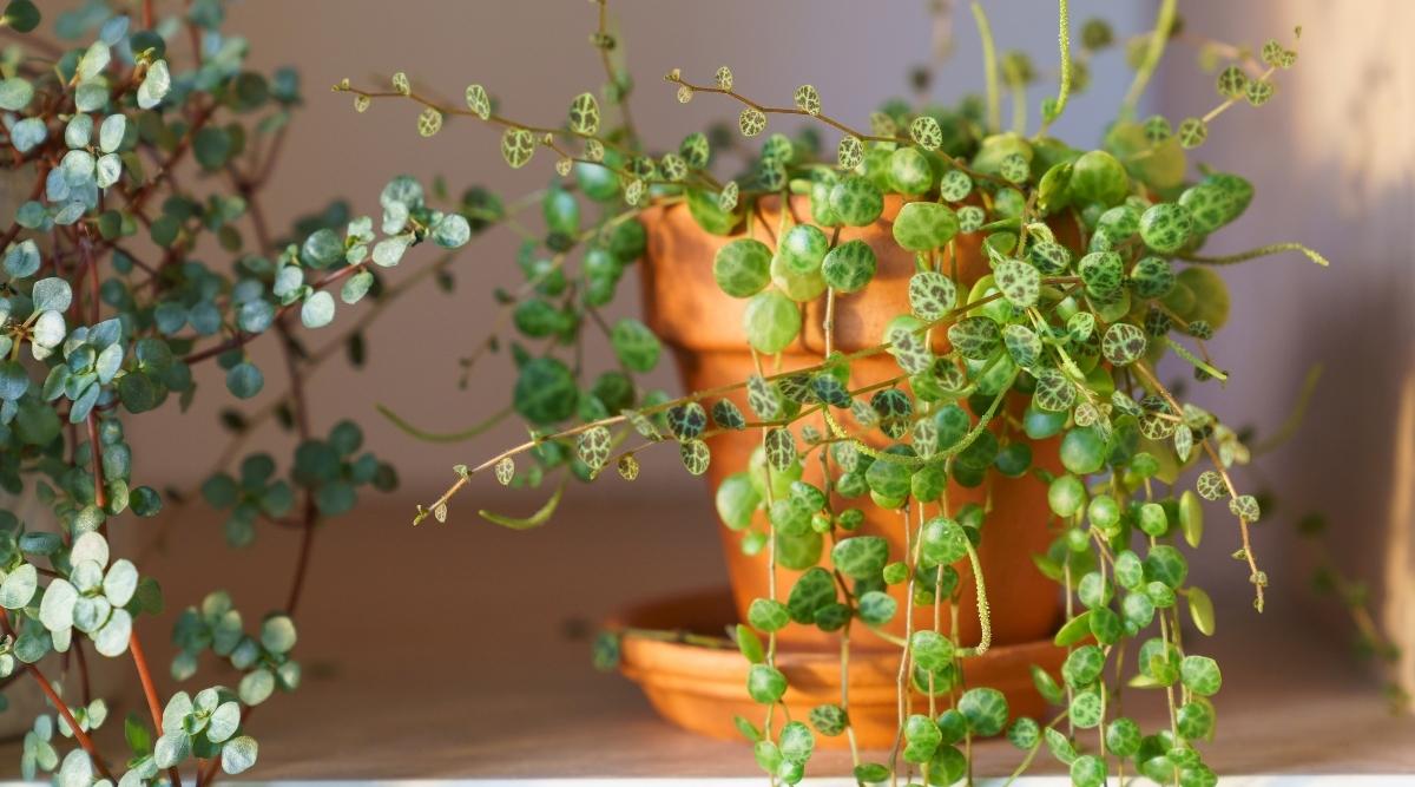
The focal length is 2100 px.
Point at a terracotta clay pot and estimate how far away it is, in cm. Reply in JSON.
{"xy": [855, 327], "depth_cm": 39.2}
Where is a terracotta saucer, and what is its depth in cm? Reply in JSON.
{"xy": [807, 674], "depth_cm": 40.5}
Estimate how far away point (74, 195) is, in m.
0.383
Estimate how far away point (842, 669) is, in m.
0.395
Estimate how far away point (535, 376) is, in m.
0.443
